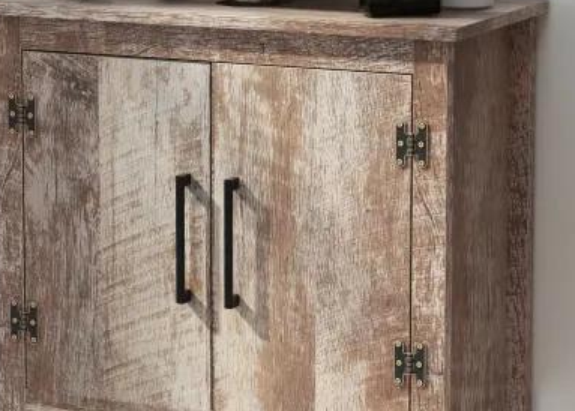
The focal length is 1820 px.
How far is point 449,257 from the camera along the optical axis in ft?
8.69

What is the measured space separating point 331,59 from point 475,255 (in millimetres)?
392

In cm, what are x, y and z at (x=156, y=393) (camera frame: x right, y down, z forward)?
(-20, 29, 285)

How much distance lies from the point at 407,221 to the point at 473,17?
0.32 metres

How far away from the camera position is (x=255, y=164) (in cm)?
273

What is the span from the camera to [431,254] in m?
2.63

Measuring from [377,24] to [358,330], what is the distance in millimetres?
457

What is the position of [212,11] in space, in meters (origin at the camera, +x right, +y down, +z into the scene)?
(-0.11, -0.29, 2.72)

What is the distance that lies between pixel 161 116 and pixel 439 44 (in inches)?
18.1

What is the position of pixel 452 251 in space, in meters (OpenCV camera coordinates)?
(0.24, 0.07, 2.67)

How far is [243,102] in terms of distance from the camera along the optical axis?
272 centimetres

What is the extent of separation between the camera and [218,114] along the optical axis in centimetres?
274

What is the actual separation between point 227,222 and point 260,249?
0.21 ft

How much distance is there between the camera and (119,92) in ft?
9.17

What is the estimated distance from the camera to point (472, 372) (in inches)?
111

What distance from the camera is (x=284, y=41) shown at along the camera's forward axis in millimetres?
2673

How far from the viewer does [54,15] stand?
9.12 ft

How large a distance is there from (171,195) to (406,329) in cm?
42
